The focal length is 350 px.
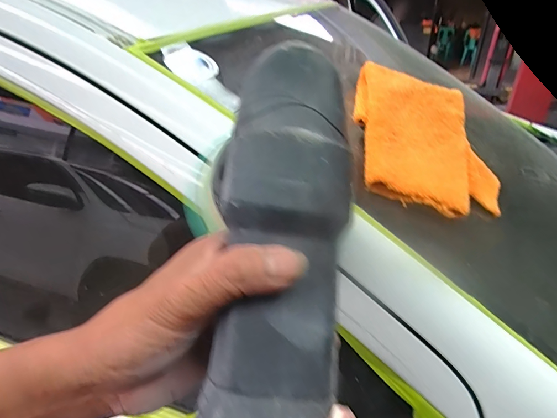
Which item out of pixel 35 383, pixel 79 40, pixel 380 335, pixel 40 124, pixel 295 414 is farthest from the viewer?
pixel 40 124

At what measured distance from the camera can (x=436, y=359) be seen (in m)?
0.346

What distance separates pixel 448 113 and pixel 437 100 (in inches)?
0.86

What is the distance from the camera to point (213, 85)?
0.420 meters

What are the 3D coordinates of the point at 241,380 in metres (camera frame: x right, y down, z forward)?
(-0.016, 0.074, 0.151)

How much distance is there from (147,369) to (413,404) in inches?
11.81

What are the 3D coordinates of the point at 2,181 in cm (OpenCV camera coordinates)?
(-100.2, -9.9, 127.2)

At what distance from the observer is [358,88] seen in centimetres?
48.6

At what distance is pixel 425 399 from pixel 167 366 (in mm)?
290

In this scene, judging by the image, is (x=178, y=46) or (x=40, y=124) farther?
(x=40, y=124)

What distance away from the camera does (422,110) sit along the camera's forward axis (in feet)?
1.459

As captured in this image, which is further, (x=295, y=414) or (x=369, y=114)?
(x=369, y=114)

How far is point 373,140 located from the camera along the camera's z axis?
405mm

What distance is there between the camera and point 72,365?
0.560 feet

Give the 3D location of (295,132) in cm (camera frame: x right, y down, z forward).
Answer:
(0.9, -4.2, 19.0)

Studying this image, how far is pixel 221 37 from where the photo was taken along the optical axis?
0.475m

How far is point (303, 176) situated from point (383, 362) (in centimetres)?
25.6

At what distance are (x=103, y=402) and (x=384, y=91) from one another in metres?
0.429

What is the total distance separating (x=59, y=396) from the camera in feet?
0.582

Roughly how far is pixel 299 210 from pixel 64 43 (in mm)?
405

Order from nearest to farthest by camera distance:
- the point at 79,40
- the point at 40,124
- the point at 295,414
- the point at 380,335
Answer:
the point at 295,414
the point at 380,335
the point at 79,40
the point at 40,124

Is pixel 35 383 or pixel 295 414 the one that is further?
pixel 35 383

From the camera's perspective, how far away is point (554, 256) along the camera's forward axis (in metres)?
0.565
